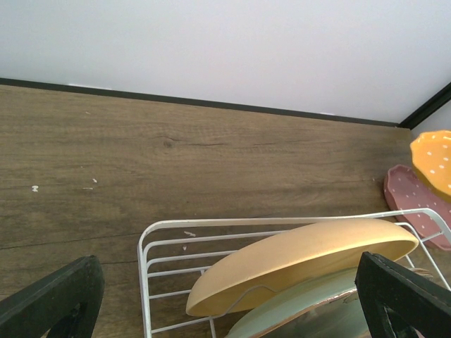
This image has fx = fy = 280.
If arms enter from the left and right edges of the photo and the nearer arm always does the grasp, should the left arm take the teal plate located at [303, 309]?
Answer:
no
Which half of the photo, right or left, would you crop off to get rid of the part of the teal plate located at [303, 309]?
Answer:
right
